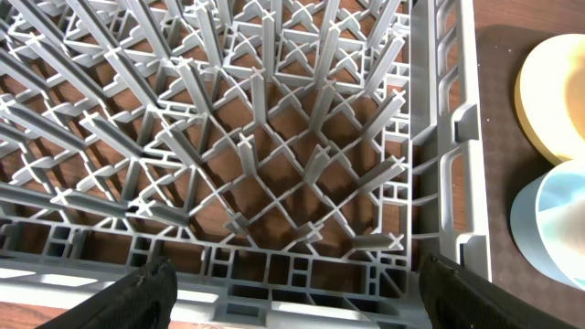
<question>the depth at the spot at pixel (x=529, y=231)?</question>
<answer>around 26 cm</answer>
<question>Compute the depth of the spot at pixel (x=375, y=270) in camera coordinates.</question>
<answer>around 26 cm</answer>
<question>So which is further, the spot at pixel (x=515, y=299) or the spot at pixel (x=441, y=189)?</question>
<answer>the spot at pixel (x=441, y=189)</answer>
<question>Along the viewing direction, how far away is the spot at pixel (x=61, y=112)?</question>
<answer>around 28 cm</answer>
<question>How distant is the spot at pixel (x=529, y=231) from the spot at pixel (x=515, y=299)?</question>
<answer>around 25 cm</answer>
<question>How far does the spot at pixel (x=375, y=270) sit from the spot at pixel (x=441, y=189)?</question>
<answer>around 9 cm</answer>
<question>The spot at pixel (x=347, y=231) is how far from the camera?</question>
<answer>around 27 cm</answer>
